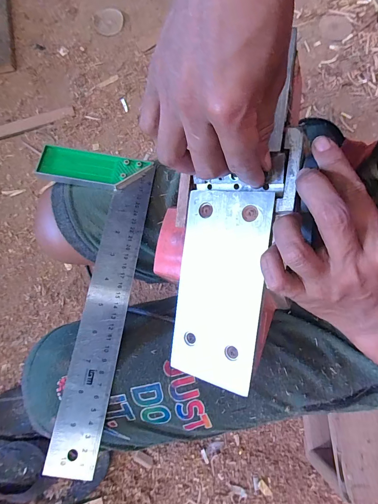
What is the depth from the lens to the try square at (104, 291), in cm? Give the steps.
Edges: (98, 153), (45, 476)
True size across the view ~ 31.7 cm
Size in the image = sqrt((98 - 45)**2 + (476 - 153)**2) = 327 px
Focal length ~ 290 px
Depth = focal length * true size / size in the image = 290 * 31.7 / 327 = 28.1 cm
